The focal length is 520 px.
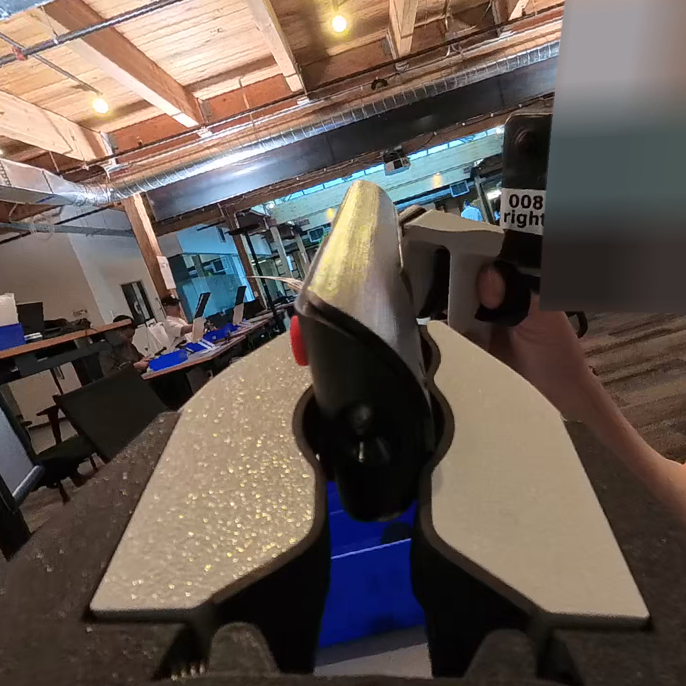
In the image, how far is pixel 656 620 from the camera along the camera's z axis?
5.9 cm

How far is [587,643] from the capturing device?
57 millimetres

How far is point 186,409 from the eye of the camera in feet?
0.317

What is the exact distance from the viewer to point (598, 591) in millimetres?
62

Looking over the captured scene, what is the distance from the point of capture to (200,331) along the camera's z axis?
5067mm

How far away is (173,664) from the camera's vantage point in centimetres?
6.0

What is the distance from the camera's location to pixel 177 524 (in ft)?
0.242

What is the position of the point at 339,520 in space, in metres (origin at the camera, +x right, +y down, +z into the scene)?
(-0.002, 0.247, 0.703)

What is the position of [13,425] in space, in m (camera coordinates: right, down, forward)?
(-0.673, 0.177, 1.115)

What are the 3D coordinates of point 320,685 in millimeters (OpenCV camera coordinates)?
(-2, 35, 51)

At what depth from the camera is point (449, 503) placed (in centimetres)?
7.6

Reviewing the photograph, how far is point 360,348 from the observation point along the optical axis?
83 millimetres
